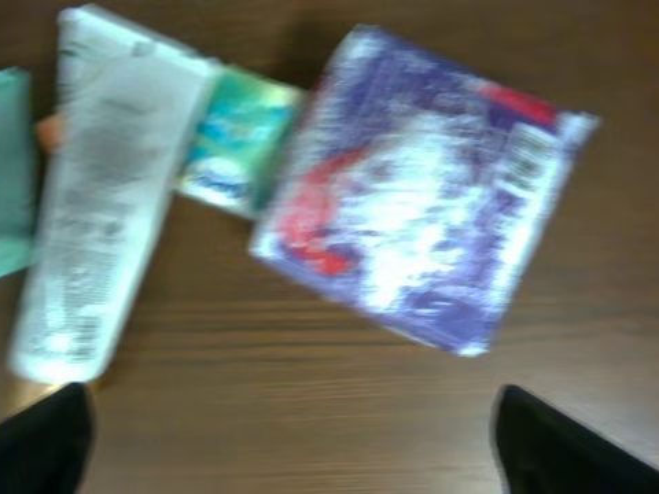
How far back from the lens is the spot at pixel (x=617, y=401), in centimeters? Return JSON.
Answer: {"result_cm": 26.8}
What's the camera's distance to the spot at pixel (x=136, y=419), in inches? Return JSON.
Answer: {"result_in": 10.3}
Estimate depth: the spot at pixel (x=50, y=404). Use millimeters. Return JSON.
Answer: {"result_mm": 77}
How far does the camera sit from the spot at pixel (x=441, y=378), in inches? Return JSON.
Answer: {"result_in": 10.5}
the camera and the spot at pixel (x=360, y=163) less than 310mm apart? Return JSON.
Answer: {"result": true}
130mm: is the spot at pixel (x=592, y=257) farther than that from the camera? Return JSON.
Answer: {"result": true}
